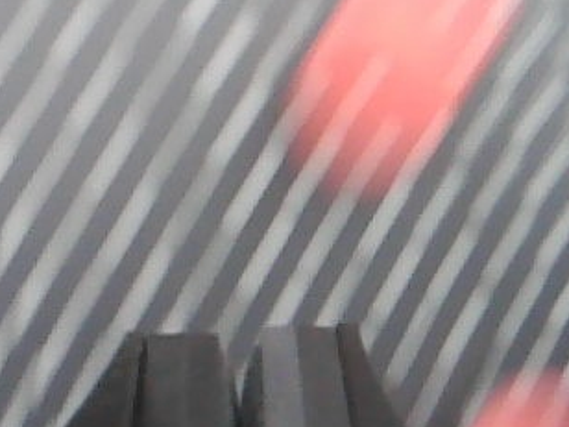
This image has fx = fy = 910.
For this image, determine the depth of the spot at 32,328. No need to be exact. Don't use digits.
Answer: eight inches
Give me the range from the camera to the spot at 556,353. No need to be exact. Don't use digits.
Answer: ten inches
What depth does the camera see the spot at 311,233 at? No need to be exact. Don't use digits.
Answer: nine inches
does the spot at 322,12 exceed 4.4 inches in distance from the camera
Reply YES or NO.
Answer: YES
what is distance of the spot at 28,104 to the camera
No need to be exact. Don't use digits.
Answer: eight inches
